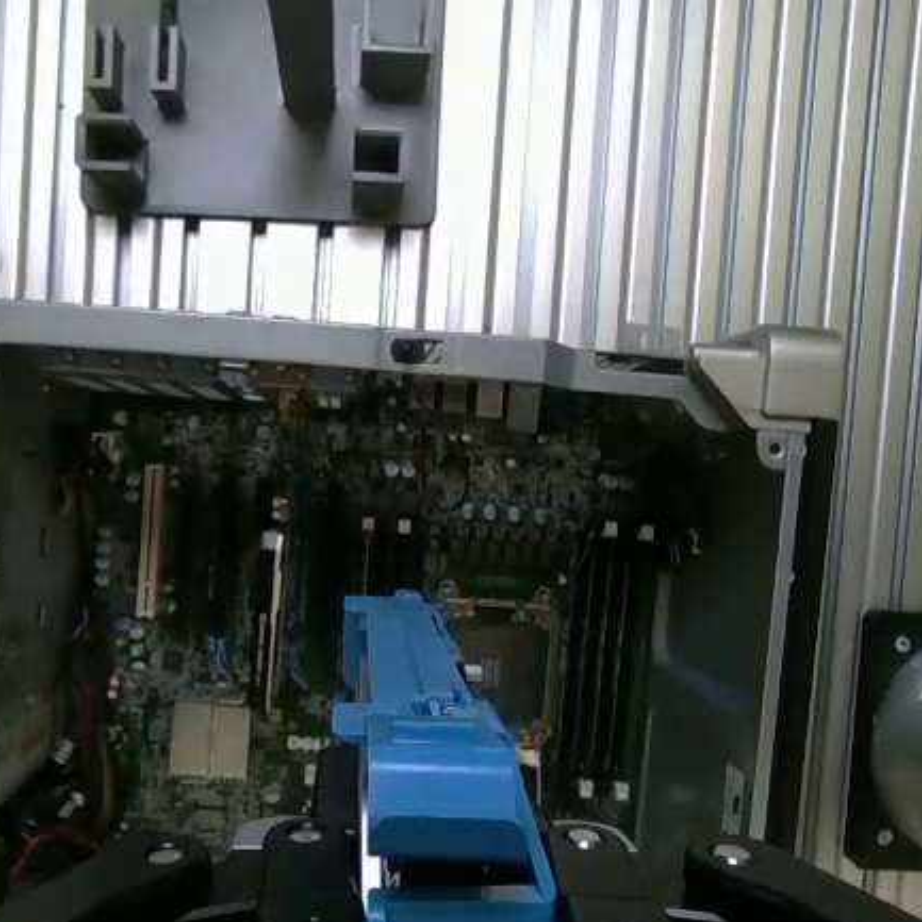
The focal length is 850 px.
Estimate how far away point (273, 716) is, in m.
0.492
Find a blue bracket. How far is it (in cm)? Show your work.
Location: (446, 799)
Opposite edges: (367, 813), (523, 786)
Span in the image = sqrt((523 - 367)^2 + (813 - 786)^2) = 158 px
Actual span ≈ 2.1 cm
Depth = focal length * actual span / span in the image = 850 * 2.1 / 158 = 11.3 cm
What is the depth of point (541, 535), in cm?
48.7
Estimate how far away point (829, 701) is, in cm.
52.4
